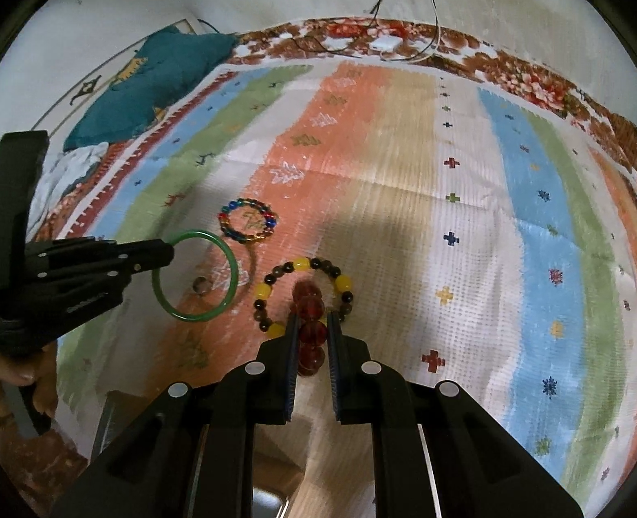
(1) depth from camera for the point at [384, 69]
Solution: 16.7 inches
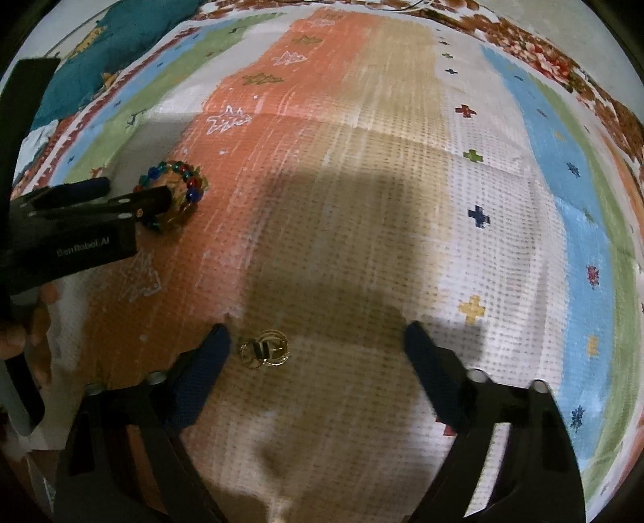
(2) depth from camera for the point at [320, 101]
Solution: 6.6 inches
